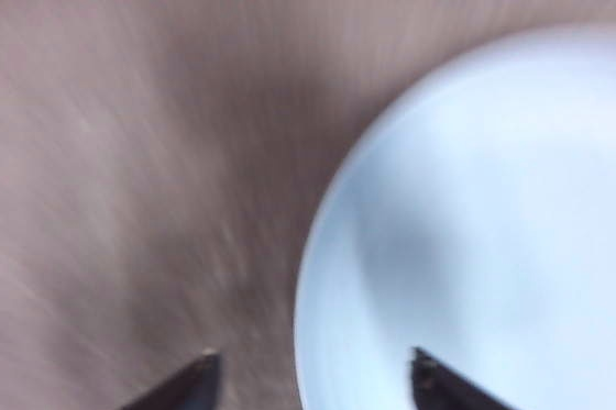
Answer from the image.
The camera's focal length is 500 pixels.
find the forward offset of the plate seen at <506, 276> from the fingertips along the gripper's pointing direction
(in centimeters) Leave out the unit.
7.2
gripper has to go right for the plate seen at <506, 276>? (yes/no)
Yes.
